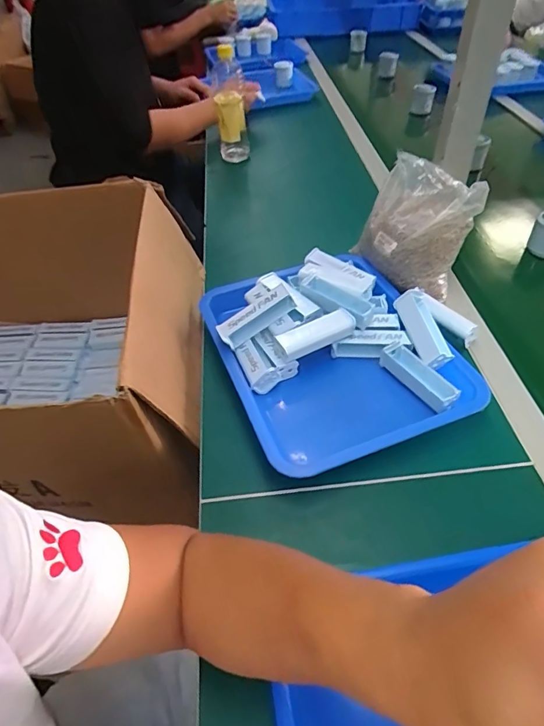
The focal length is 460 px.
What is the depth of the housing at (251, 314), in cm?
58.2
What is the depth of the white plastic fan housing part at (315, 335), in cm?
57.2
